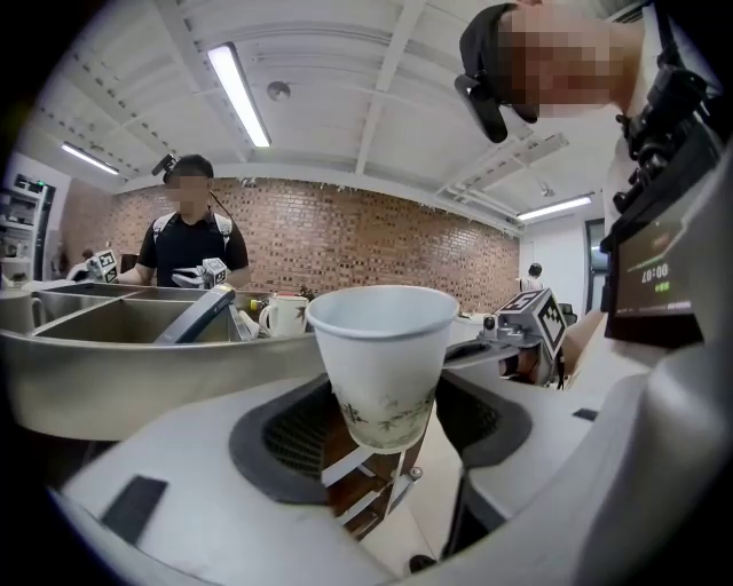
The white mug at 281,315 further away than the white paper cup at 385,356? (Y/N)

Y.

Estimate depth: the spot at pixel 309,418. Give it in centimeters.

6.5 cm.

What is the distance between the camera and the spot at pixel 365,302? Give it in centimeters.

9.7 cm.

Which is closer to the camera if you compare the spot at pixel 310,422 and the spot at pixel 523,303?

The spot at pixel 310,422.

How far away from the viewer does the spot at pixel 339,239 sit? Give it in centimeters.

207.2 cm.

How long would a straight line from the spot at pixel 339,239 to the spot at pixel 365,302 be? Give it in centimeters.

211.8 cm.

What's the distance from my viewpoint to the spot at pixel 456,252? Give it in centimeters.

256.3 cm.

The white paper cup at 385,356 to the white mug at 281,315, how far? Give it in centimeters.

27.7 cm.

